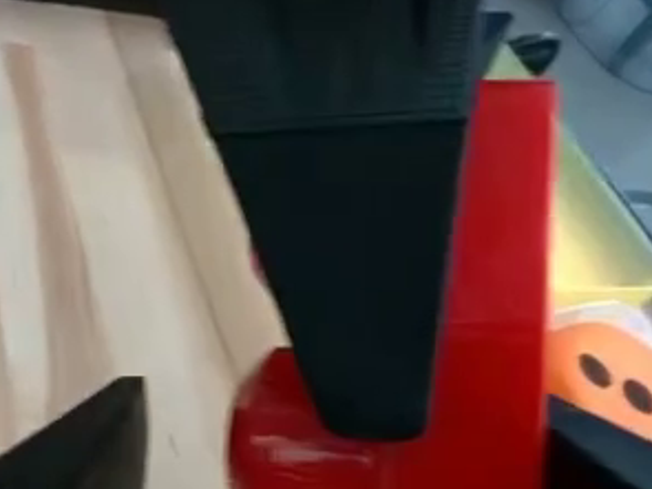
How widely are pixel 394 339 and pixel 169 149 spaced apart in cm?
34.6

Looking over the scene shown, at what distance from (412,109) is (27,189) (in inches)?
12.05

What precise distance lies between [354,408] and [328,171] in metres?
0.026

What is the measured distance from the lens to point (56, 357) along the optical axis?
29.0 cm

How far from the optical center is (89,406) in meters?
0.090

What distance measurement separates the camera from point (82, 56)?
1.390 ft

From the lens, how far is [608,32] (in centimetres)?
322.2

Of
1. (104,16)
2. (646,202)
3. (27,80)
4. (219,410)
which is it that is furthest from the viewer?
(646,202)

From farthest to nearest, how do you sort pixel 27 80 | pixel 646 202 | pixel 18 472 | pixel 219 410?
1. pixel 646 202
2. pixel 27 80
3. pixel 219 410
4. pixel 18 472

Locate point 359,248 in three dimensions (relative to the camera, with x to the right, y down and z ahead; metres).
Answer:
(0.003, 0.001, 0.079)

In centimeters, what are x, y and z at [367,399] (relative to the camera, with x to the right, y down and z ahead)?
(0.5, 1.7, 8.0)

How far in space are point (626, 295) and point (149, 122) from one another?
0.277m

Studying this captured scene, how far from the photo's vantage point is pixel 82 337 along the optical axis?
302mm

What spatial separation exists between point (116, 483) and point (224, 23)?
54 millimetres

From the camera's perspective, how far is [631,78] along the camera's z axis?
10.135ft

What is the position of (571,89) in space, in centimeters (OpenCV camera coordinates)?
(90.0, -56.8, 279.8)

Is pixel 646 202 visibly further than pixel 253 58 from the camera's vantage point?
Yes

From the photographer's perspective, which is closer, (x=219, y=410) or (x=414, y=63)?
(x=414, y=63)

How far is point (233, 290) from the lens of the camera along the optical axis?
35.9cm

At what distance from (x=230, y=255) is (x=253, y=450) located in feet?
0.955

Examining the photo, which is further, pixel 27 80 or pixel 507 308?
pixel 27 80

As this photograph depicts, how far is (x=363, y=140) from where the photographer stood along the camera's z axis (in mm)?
77

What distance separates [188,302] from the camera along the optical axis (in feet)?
1.119
